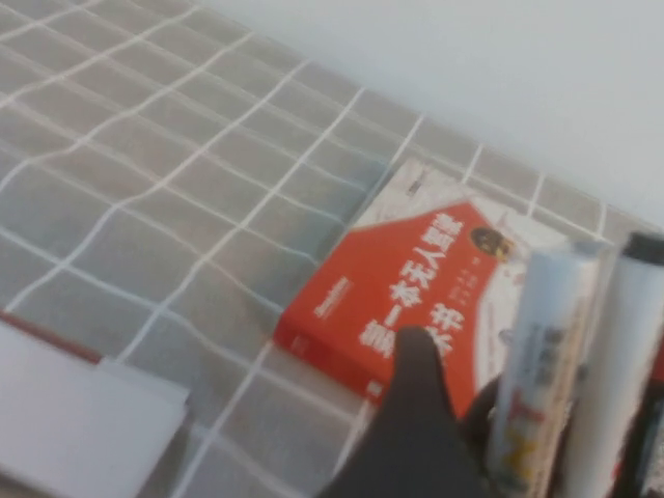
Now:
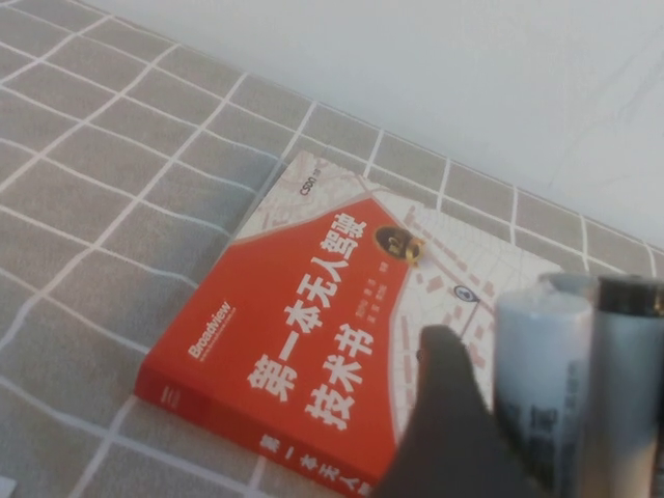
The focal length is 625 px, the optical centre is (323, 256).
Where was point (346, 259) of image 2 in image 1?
[443, 251]
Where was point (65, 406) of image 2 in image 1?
[223, 342]
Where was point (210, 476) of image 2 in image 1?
[327, 407]
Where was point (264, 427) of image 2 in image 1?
[371, 375]
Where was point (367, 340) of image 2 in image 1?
[458, 318]
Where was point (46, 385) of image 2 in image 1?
[209, 325]
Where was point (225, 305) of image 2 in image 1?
[343, 278]
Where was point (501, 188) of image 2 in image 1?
[592, 202]
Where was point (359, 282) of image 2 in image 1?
[454, 271]
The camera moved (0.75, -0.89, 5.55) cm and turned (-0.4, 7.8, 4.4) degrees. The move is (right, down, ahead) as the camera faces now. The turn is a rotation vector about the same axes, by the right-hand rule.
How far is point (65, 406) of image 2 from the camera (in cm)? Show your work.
Match in image 1: (223, 342)
Lens distortion: small
Corrected for the turn = (223, 342) rotated by (0.4, -7.8, -4.4) degrees = (141, 351)
Shift in x = 141 - 65 = 76 px
Pixels from centre = 141 - 323 = -182 px
Depth = (focal length * move right - pixels from centre * move ahead) / shift = (625 * 0.75 - (-182) * 5.55) / 76 = (468.75 - (-1010.1)) / 76 = 1478.85 / 76 = 19.5 cm
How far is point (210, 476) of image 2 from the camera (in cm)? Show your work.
Match in image 1: (327, 407)
Lens distortion: small
Corrected for the turn = (327, 407) rotated by (0.4, -7.8, -4.4) degrees = (253, 406)
Shift in y = 406 - 476 = -70 px
Pixels from centre = 406 - 256 = 150 px
Depth = (focal length * move down - pixels from centre * move ahead) / shift = (625 * (-0.89) - 150 * 5.55) / (-70) = (-556.25 - 832.5) / (-70) = -1388.75 / (-70) = 19.8 cm
